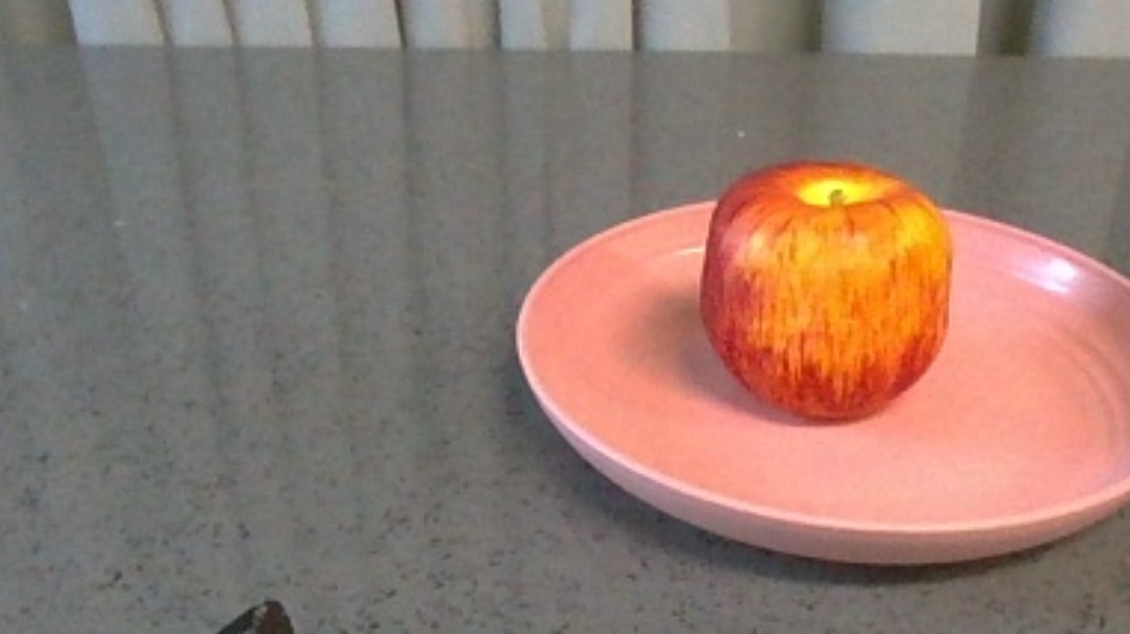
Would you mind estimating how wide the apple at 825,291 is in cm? 6.7
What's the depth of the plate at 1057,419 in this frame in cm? 33.9
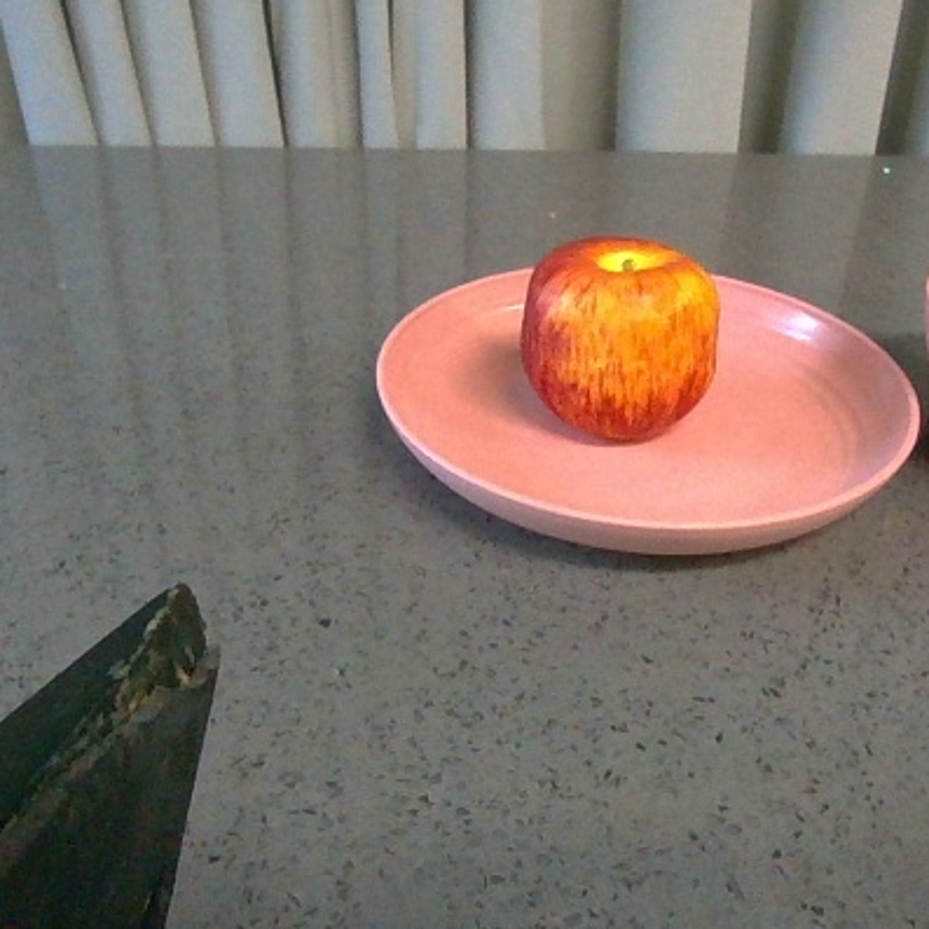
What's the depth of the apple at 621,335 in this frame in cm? 30.6
